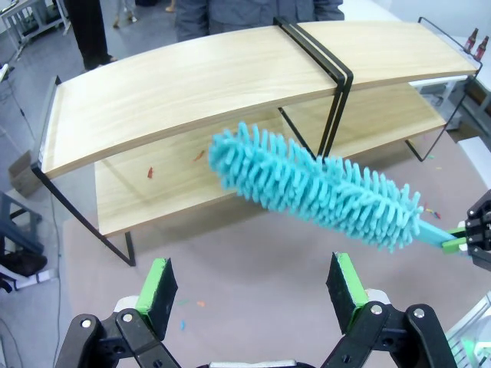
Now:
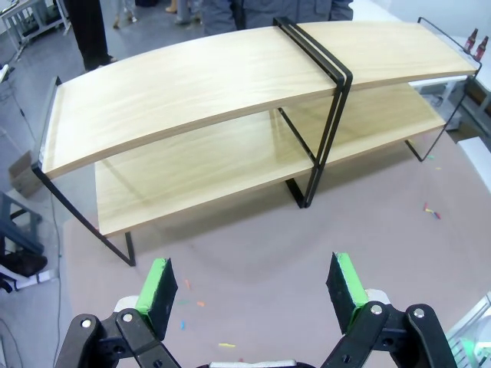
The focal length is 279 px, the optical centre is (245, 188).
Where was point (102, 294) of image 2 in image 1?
[102, 294]
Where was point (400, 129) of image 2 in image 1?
[401, 129]
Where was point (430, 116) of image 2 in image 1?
[431, 116]
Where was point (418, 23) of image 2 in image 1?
[418, 23]
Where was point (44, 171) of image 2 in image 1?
[43, 171]
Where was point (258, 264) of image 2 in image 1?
[258, 264]
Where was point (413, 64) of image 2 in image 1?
[413, 63]
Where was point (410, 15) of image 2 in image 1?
[410, 15]
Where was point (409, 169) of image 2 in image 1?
[409, 169]
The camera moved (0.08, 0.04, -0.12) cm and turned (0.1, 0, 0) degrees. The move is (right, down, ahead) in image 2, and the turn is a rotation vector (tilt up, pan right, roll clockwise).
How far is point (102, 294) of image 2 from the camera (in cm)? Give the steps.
Same point in image 1: (102, 294)
Lens distortion: too large to triangulate
Estimated depth ~ 52.6 cm
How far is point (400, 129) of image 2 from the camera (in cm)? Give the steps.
Same point in image 1: (401, 129)
Lens distortion: too large to triangulate
Estimated depth ~ 54.6 cm
